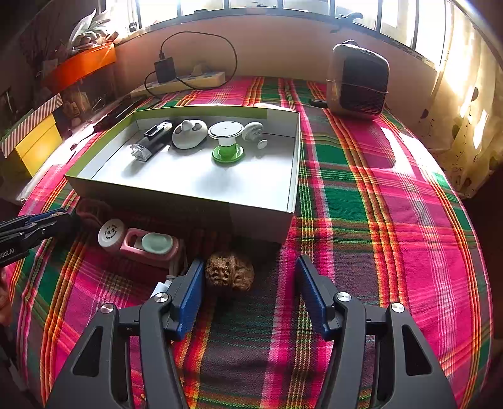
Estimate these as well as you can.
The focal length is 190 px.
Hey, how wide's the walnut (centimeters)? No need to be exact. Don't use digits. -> three centimetres
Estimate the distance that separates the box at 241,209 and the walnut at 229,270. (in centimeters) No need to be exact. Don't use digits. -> four centimetres
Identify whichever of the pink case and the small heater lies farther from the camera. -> the small heater
